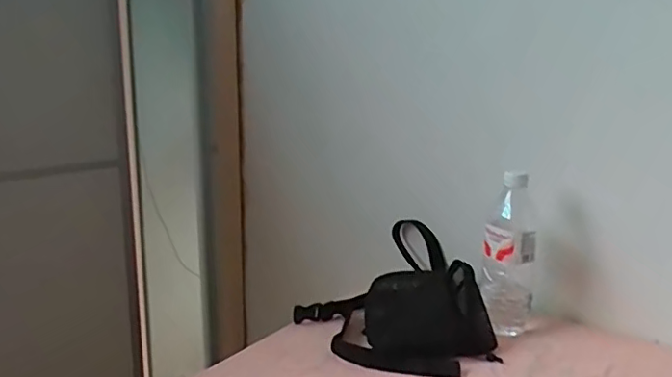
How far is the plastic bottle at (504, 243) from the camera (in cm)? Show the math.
Endpoints: (515, 170), (502, 336)
Physical size ≈ 23.4 cm
Apparent size = sqrt((515 - 502)^2 + (336 - 170)^2) = 167 px
Focal length ≈ 570 px
Distance = focal length * physical size / apparent size = 570 * 23.4 / 167 = 79.9 cm
